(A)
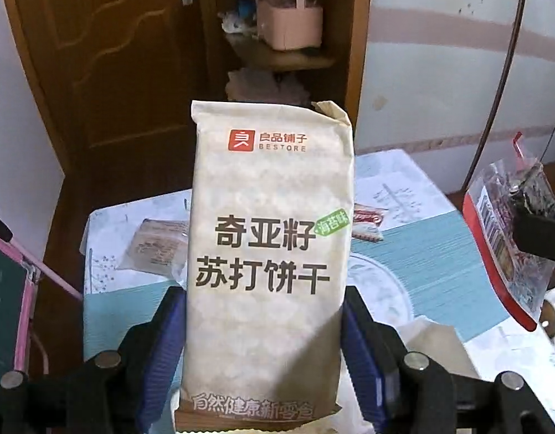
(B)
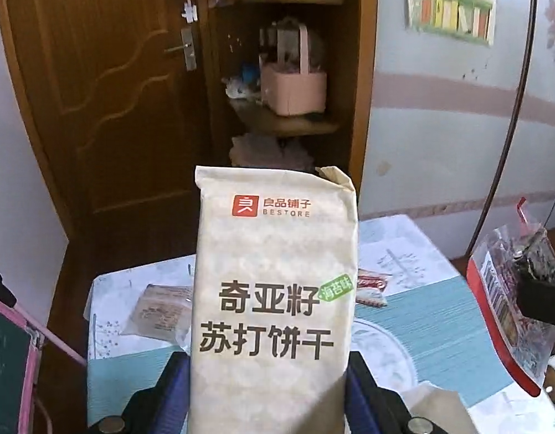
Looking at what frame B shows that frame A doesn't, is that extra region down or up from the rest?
Up
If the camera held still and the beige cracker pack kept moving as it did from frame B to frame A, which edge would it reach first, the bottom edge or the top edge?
The top edge
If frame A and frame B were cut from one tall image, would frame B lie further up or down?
Up
